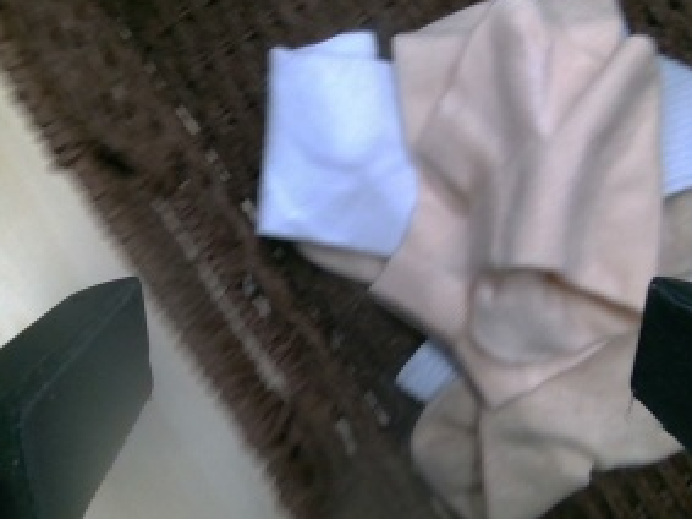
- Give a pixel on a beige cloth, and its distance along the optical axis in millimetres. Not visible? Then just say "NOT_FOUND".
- column 536, row 216, 168 mm
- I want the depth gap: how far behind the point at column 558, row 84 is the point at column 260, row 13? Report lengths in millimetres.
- I'd say 52 mm.
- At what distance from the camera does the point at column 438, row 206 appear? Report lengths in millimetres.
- The depth is 209 mm.
